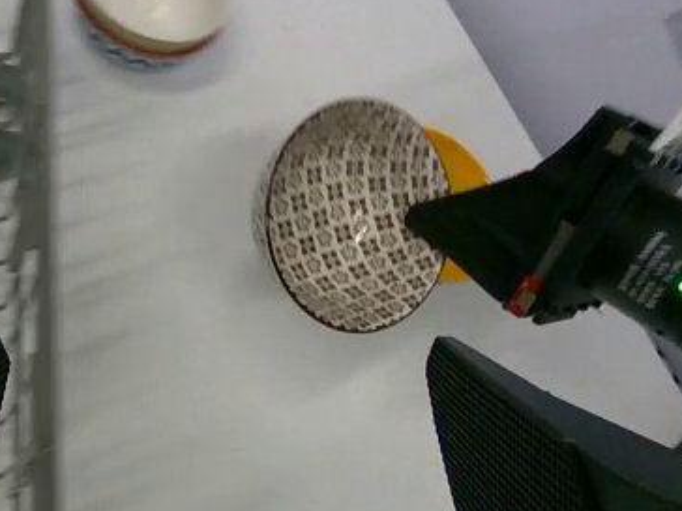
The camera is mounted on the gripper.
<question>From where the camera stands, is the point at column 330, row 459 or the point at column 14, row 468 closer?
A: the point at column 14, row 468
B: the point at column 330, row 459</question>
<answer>A: the point at column 14, row 468</answer>
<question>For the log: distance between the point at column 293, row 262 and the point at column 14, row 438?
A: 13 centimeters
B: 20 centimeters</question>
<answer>B: 20 centimeters</answer>
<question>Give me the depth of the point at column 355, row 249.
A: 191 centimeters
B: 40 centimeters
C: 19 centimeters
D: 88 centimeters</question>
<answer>B: 40 centimeters</answer>
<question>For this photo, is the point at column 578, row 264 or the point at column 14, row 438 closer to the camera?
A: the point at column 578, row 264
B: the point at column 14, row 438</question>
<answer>A: the point at column 578, row 264</answer>
